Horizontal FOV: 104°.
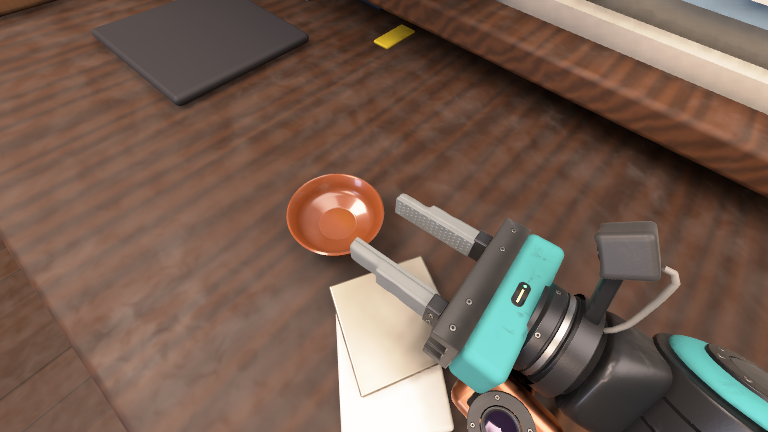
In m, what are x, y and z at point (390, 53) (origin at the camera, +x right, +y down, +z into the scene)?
(0.012, -0.310, 0.574)

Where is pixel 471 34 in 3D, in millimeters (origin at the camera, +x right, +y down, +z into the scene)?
(144, -299, 494)

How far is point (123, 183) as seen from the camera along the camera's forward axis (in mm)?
384

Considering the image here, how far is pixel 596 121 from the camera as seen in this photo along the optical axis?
0.51 metres

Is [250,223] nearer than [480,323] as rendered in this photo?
No

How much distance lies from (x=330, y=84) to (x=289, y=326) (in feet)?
1.30

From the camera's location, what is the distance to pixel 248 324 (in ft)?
1.01

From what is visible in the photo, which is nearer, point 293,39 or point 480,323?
point 480,323

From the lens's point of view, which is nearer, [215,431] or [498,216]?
[215,431]

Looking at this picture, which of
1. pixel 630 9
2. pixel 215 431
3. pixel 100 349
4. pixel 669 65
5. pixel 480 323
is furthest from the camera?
pixel 630 9

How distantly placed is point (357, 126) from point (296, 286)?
26.1 cm

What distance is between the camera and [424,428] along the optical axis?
26.4cm

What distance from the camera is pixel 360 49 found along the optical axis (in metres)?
0.57

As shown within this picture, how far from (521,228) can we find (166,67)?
57.5 cm

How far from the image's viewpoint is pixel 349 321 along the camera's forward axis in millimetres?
301

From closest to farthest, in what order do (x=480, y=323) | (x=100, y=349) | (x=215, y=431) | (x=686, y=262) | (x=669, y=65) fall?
(x=480, y=323) < (x=215, y=431) < (x=100, y=349) < (x=686, y=262) < (x=669, y=65)

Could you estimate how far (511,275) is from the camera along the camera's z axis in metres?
0.20

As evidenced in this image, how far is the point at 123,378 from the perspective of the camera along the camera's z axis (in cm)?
27.6

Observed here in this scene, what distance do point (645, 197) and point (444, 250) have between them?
31.4cm

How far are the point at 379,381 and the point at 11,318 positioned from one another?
1.42 meters

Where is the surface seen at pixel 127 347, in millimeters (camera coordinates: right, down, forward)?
(-247, 127, 289)

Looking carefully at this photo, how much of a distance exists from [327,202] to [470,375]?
0.26m

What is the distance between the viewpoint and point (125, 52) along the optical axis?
0.49 metres
